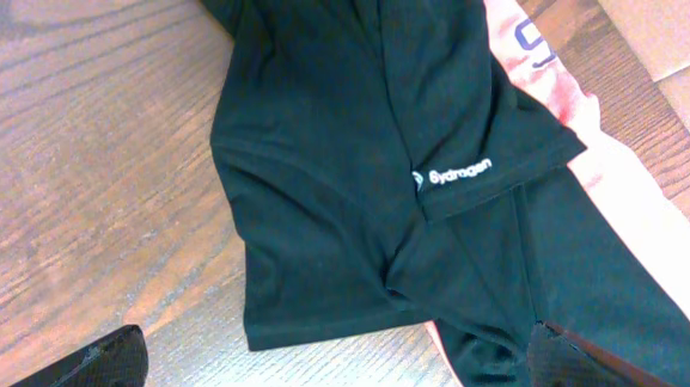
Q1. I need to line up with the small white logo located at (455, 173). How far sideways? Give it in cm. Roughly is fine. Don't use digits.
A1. Right by nine centimetres

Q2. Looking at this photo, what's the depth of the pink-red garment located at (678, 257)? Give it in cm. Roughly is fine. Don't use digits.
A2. Thirty-three centimetres

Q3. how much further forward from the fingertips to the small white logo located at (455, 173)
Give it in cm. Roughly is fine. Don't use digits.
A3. Twenty-two centimetres

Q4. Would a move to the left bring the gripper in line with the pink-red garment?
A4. No

